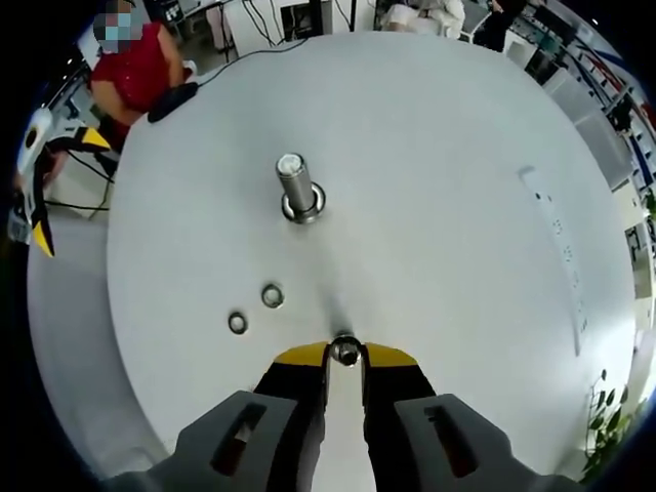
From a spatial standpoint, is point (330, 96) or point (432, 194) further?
point (330, 96)

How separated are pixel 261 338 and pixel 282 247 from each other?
0.257 ft

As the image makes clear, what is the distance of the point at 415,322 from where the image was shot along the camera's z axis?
6.38 inches

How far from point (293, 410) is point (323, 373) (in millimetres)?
24

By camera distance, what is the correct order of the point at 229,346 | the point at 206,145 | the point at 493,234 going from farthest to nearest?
the point at 206,145 → the point at 493,234 → the point at 229,346

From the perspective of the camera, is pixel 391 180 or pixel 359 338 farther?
pixel 391 180

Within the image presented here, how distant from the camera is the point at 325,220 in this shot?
0.183 meters

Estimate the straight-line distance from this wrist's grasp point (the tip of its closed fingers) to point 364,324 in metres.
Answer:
0.042

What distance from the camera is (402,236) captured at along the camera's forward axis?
179 mm

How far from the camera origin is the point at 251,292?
6.68 inches

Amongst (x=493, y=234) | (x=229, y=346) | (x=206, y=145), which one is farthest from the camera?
(x=206, y=145)

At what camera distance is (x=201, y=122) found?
8.86 inches

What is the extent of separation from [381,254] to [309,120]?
170 millimetres

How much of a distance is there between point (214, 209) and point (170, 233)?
0.062m

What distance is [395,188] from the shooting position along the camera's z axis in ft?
0.625

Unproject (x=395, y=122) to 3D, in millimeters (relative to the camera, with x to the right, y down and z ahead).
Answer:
(68, -147, 212)

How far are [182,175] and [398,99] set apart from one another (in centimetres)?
28.5

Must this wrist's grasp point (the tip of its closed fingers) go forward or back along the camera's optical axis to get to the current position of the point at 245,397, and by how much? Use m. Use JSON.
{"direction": "back", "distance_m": 0.067}

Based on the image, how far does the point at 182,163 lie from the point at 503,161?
1.345 ft

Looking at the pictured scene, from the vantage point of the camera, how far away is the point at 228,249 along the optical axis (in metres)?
0.179

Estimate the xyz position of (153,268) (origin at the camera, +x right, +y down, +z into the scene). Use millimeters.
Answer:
(-200, 19, 176)

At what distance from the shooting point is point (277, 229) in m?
0.182

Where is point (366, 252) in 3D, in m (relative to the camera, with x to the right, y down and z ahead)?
(0.025, 0.002, 0.176)

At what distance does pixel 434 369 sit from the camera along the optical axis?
0.496 feet

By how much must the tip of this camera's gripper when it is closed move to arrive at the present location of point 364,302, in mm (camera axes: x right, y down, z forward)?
(19, -21, 41)

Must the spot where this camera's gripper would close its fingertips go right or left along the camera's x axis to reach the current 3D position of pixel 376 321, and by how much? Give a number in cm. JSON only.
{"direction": "right", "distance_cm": 2.8}

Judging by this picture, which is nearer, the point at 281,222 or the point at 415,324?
the point at 415,324
